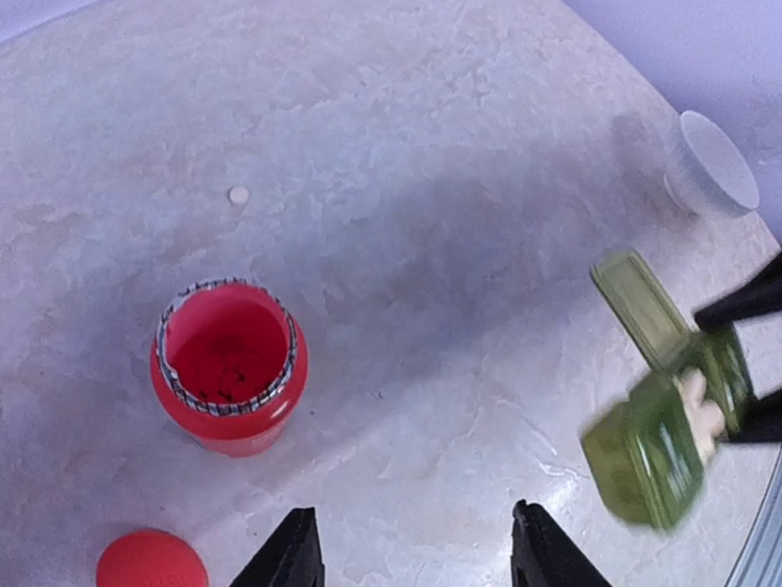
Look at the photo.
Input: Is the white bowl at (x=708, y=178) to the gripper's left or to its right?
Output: right
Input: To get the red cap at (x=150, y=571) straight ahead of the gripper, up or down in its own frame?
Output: down
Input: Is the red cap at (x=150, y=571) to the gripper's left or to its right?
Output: left
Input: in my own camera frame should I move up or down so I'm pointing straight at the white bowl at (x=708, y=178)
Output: up
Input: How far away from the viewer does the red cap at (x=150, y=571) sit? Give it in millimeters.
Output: 154 millimetres
